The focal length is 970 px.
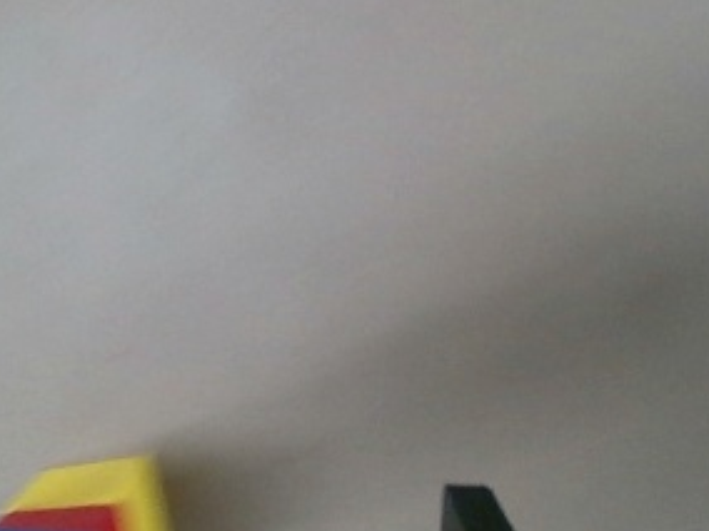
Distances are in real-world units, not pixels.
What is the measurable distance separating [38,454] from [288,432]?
113mm

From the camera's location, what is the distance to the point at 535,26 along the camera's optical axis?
39.6cm

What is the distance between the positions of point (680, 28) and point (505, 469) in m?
0.19

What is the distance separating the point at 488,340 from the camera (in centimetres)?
41.7

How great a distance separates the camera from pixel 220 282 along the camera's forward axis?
0.42 m

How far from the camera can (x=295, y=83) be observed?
40.2 cm

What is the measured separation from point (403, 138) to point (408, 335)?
8.3cm

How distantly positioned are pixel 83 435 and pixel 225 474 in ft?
0.21

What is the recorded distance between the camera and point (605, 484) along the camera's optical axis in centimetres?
42.5

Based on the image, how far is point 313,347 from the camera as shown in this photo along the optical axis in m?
0.42

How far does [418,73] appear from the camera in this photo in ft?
1.31

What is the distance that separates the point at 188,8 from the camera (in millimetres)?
397

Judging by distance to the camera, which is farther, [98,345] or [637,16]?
[98,345]

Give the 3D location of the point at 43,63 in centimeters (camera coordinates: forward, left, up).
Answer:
(40.2, 13.5, 8.8)

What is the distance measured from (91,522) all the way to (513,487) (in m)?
0.18

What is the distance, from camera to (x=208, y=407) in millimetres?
424

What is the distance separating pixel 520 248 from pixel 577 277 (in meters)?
0.03

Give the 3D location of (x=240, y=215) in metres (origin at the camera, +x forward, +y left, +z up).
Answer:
(0.411, 0.049, 0.021)

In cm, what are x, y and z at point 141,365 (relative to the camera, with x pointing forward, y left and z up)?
(42.2, 9.4, -4.4)
